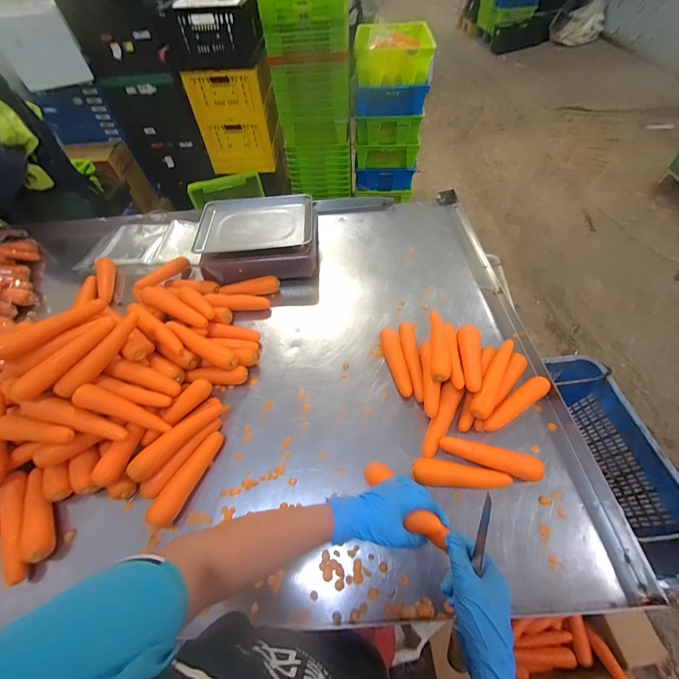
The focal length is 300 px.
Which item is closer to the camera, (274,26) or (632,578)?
(632,578)

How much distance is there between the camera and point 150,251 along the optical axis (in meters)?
0.95

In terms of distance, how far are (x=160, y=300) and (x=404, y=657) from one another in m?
0.93

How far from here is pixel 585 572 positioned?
0.46 meters

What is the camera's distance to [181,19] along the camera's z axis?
4.433 ft

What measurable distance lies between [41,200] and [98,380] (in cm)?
86.1

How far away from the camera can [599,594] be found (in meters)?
0.45

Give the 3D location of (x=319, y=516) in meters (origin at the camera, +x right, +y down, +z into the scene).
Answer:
(-0.027, 0.236, 0.399)

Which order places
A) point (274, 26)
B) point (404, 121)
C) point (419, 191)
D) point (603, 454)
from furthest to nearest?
point (419, 191)
point (404, 121)
point (274, 26)
point (603, 454)

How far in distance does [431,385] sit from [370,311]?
0.28 metres

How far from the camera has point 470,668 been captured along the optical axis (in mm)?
315

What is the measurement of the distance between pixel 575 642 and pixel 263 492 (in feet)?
3.65

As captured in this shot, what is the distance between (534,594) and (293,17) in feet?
7.06

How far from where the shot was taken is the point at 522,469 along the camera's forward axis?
0.52m

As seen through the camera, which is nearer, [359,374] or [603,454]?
[359,374]

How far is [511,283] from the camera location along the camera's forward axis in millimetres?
1841

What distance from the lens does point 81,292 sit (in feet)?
2.71

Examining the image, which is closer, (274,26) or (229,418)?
(229,418)

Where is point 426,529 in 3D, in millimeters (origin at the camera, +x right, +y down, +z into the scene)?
(118, 257, 404)

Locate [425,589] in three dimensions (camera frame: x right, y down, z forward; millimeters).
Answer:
(133, 389, 465)

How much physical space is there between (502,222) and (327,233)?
1.84 m

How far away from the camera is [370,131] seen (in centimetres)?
178.1

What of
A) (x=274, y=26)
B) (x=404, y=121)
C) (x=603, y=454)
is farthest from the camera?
(x=404, y=121)
